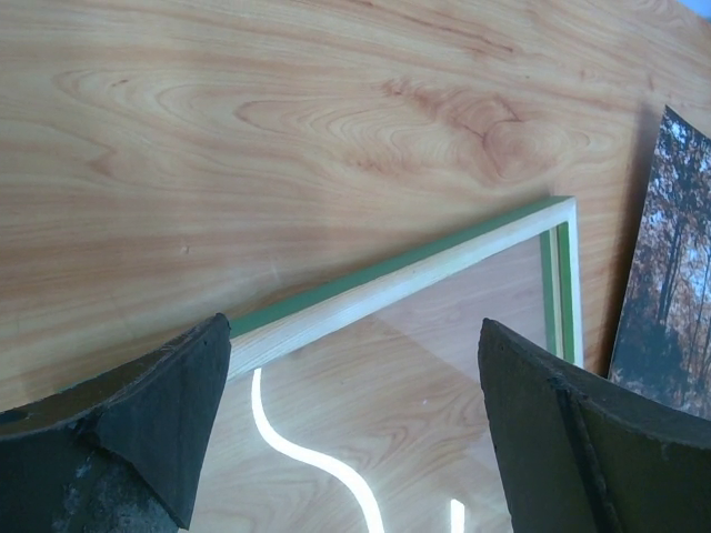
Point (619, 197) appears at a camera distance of 44 centimeters.
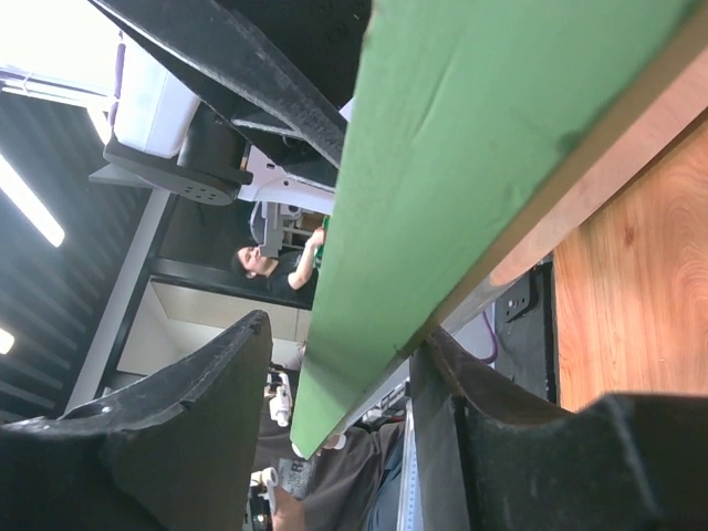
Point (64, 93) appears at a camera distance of 90 centimeters.
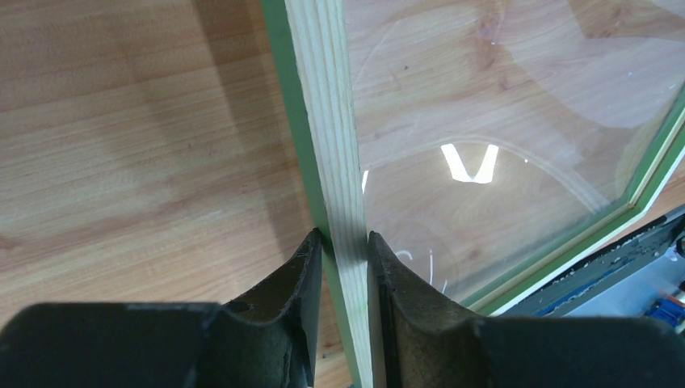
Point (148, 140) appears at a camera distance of 12 centimeters.
